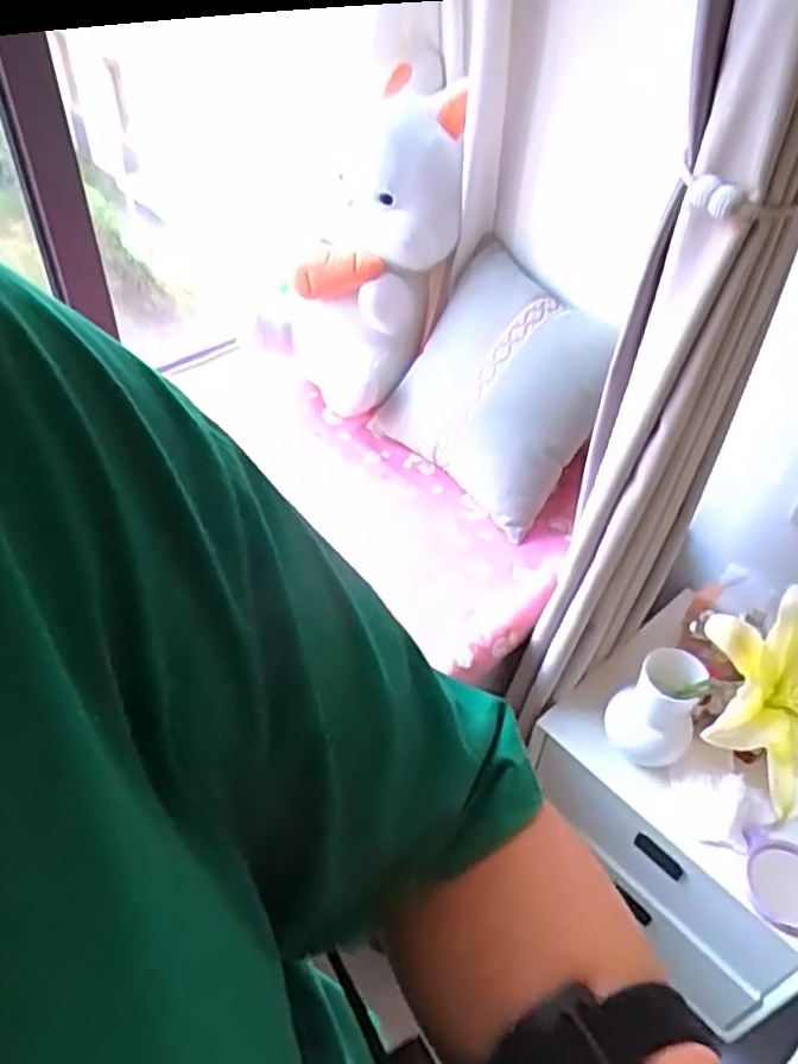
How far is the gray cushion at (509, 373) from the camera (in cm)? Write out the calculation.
Opposite edges: (616, 328), (491, 520)
True size ≈ 35.6 cm
Size in pixels = √((616 − 491)² + (520 − 328)²) = 229 px
Focal length ≈ 800 px
Distance from the camera = focal length × true size / size in pixels = 800 × 35.6 / 229 = 124.4 cm
